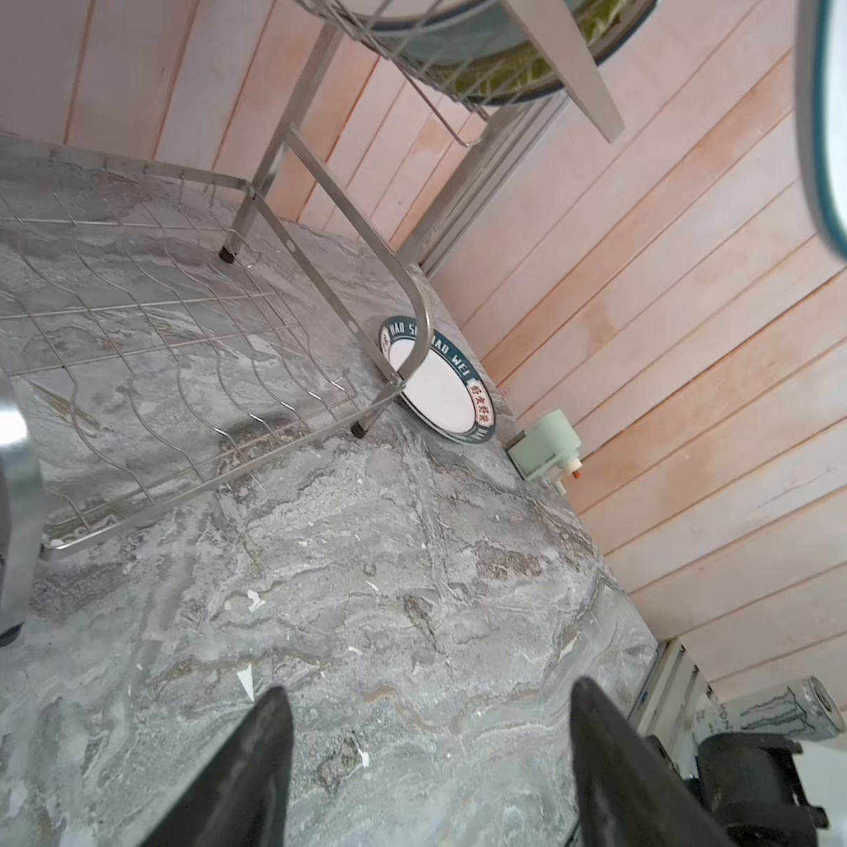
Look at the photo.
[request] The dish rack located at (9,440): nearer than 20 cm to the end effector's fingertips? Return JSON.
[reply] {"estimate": true}
